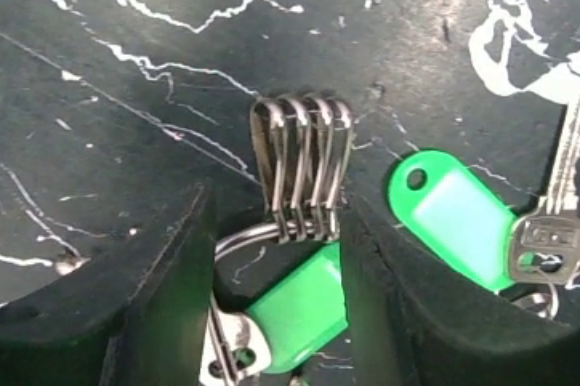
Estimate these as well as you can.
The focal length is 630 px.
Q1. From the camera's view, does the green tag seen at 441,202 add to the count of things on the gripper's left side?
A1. no

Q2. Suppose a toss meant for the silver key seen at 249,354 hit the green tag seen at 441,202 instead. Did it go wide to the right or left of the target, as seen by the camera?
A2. right

